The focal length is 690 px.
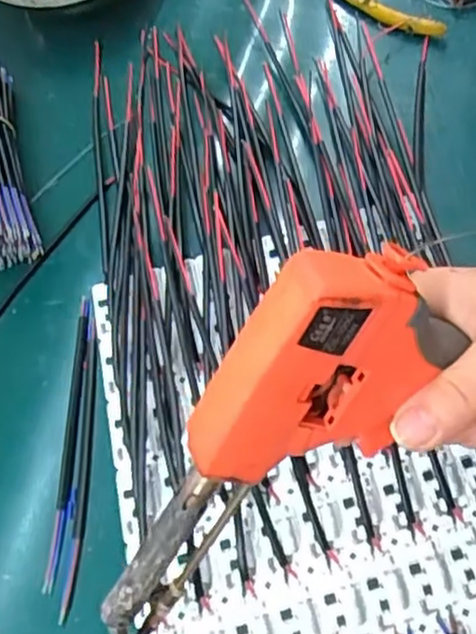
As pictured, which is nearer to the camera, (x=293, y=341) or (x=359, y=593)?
(x=293, y=341)

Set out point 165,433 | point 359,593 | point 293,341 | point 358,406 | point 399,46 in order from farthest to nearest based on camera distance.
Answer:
point 399,46, point 165,433, point 359,593, point 358,406, point 293,341

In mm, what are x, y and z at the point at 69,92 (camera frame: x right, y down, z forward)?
(-113, -152, 463)

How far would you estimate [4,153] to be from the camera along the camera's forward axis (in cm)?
42.2

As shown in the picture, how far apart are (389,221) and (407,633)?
0.661 feet

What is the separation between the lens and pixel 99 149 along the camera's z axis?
1.444ft

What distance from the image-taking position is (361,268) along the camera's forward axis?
22.3 centimetres

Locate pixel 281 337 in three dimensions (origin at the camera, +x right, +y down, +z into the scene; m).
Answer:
(0.014, 0.006, 0.219)

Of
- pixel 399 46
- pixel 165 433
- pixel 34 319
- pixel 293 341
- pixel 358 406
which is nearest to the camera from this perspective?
pixel 293 341

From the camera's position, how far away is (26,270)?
0.415 meters

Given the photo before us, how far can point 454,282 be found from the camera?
0.255 m

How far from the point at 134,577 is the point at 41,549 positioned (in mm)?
93

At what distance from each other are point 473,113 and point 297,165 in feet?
0.388

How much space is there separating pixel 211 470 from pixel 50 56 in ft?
1.205

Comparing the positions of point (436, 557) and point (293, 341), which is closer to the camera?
point (293, 341)

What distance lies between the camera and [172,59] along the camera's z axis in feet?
1.515

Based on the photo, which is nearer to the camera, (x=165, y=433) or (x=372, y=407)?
(x=372, y=407)

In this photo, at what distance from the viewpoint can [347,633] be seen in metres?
0.313

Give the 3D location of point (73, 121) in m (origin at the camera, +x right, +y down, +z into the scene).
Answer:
(-0.107, -0.129, 0.452)

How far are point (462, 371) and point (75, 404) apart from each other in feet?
0.714

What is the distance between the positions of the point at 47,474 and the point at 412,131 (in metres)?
0.278

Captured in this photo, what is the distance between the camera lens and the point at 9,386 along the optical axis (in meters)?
0.389

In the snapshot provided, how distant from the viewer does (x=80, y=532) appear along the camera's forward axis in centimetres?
35.4
